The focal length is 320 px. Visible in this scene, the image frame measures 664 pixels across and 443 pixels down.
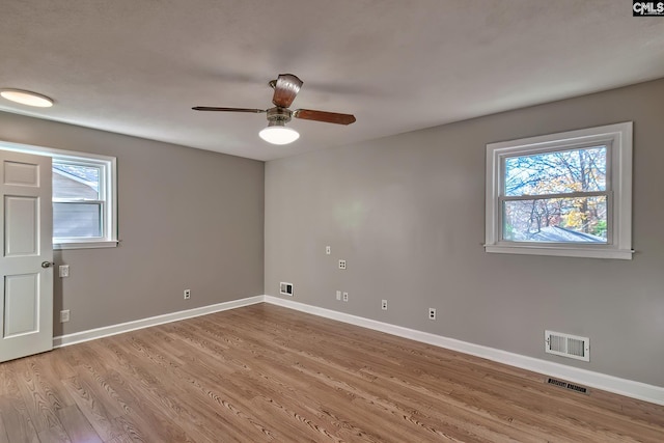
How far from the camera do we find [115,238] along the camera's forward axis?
3.88m

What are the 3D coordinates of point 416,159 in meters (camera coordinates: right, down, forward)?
(1.01, -0.74, 3.76)

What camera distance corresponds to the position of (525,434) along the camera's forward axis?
6.77 feet

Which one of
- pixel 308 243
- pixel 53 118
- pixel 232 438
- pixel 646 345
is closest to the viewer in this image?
pixel 232 438

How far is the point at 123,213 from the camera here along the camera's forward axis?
3.94 meters

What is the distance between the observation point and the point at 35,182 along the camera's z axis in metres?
3.25

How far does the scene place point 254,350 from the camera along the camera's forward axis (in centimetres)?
338

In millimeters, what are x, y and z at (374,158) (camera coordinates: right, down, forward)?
(553, -832, 4148)

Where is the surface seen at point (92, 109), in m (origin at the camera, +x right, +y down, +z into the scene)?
(-2.31, -1.08, 3.05)

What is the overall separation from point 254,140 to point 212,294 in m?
2.43

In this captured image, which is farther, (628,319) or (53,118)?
(53,118)

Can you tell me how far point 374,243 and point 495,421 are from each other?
2321mm

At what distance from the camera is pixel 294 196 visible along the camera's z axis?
5121mm

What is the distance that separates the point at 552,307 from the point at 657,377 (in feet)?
2.57

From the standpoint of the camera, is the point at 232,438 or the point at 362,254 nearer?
the point at 232,438

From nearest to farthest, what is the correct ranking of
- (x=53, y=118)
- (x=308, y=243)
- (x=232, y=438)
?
(x=232, y=438)
(x=53, y=118)
(x=308, y=243)

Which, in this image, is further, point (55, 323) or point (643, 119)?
point (55, 323)

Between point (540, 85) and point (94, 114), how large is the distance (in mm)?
4118

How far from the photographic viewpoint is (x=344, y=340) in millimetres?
3691

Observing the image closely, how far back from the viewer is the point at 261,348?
3443mm

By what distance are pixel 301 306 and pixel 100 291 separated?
2627 mm

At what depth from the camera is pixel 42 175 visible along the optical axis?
129 inches

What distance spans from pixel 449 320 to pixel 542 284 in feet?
3.27
